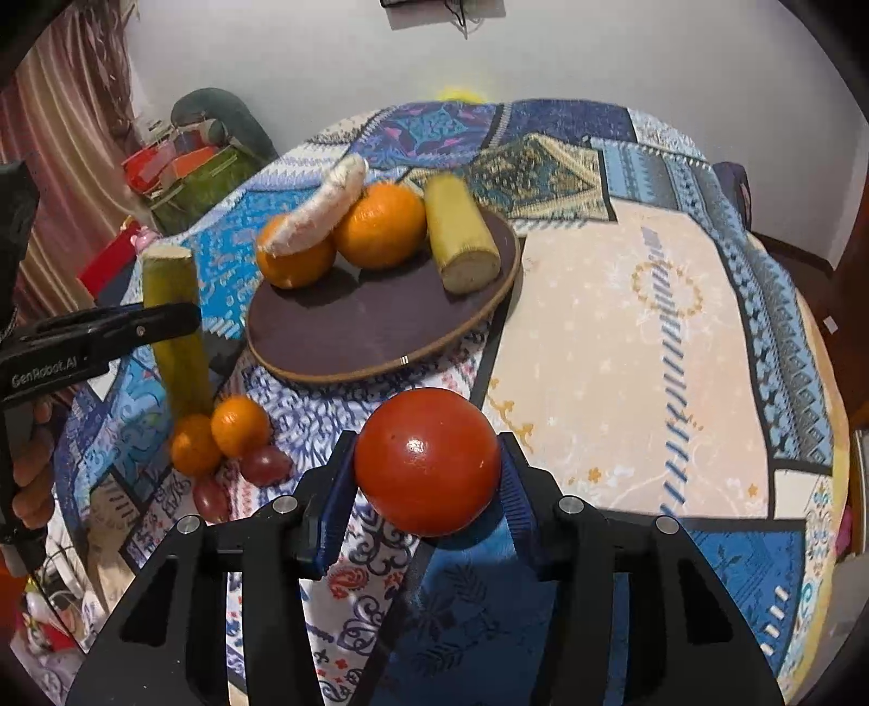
Set the gripper width for the glossy red tomato seen at [428, 462]: how wide is it? Use centimeters. Round it.
Answer: 5 cm
Which object lies further away from the lens, the glossy red tomato seen at [428, 462] or the dark plate seen at [370, 326]?
Answer: the dark plate
Work out how far the patterned cloth seen at [652, 337] is from the camera's viewpoint. Use centimeters. Round it.
Answer: 16 cm
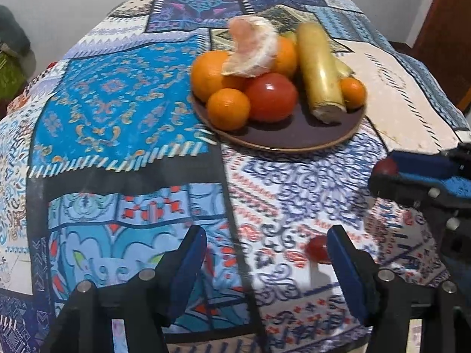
Set the gripper width for the orange seen at [228, 109]: how wide is it? Use centimeters. Round it.
Answer: 4 cm
Work out how far the orange seen at [228, 109] is from the camera's viewpoint. Use centimeters. Round it.
Answer: 18 cm
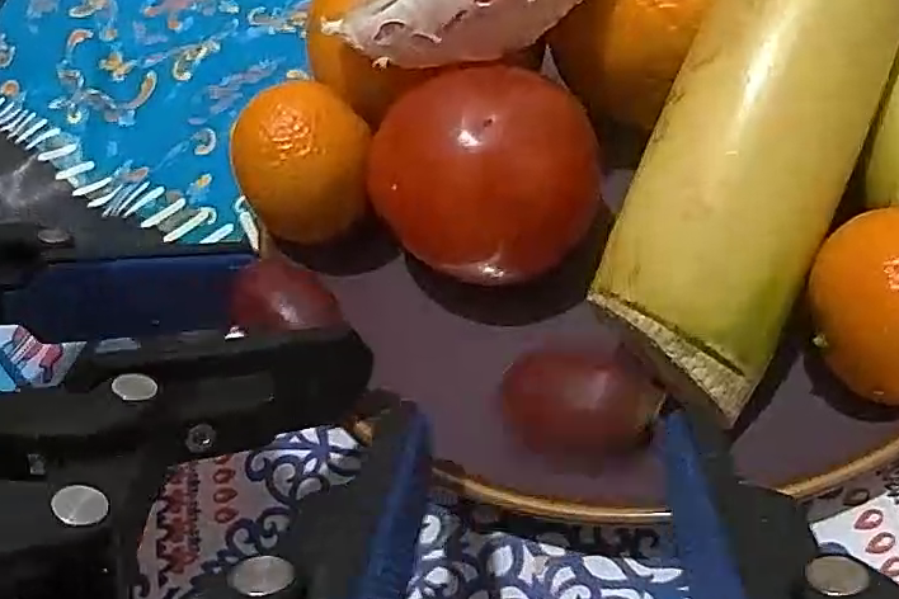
Set the gripper width for the red tomato seen at [484, 169]: how wide is it? Use centimeters. Round it.
Answer: 5 cm
Work out how far the dark brown plate seen at [831, 432] is from the camera's viewpoint. Use centimeters. Round it.
Answer: 13 cm
